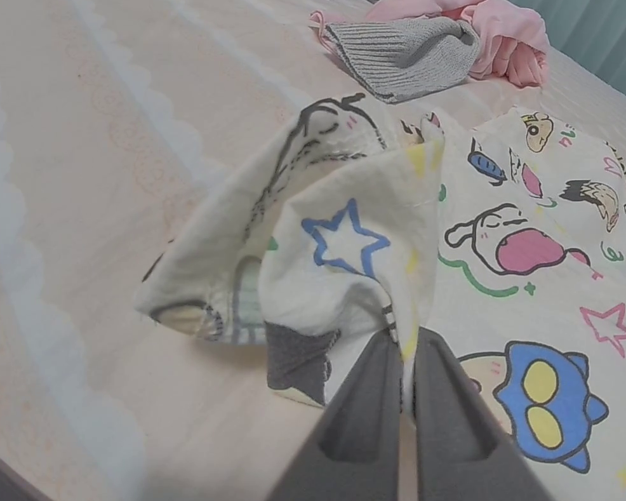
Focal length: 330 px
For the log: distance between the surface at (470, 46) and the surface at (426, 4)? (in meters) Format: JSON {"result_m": 0.062}
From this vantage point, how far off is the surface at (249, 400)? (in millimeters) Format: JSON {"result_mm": 95}
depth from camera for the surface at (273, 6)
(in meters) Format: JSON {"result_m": 0.269}
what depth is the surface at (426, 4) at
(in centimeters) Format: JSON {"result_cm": 24.7}
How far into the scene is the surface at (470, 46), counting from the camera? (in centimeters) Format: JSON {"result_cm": 25.4}
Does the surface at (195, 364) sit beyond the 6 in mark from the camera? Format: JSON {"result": false}
